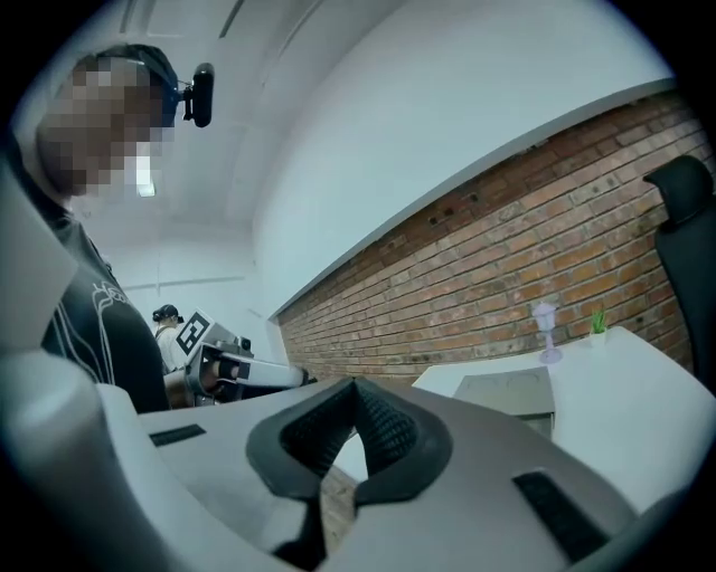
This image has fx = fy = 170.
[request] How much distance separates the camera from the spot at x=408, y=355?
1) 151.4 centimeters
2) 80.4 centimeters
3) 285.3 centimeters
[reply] 2
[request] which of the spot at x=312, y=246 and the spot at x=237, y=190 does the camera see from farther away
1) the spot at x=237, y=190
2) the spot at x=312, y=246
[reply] 1
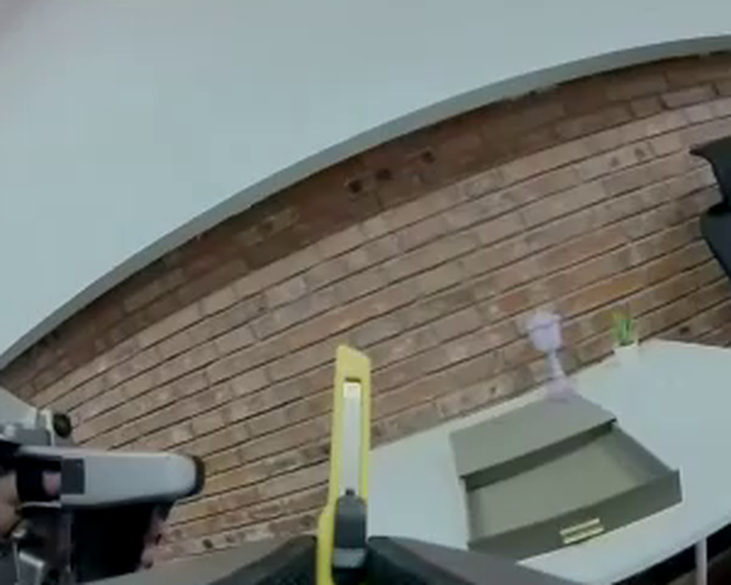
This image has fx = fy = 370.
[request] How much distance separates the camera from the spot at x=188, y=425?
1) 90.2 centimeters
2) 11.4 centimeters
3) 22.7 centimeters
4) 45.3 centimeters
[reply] 1
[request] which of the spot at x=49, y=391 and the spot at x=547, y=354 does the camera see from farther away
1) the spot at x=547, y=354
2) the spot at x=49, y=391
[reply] 2
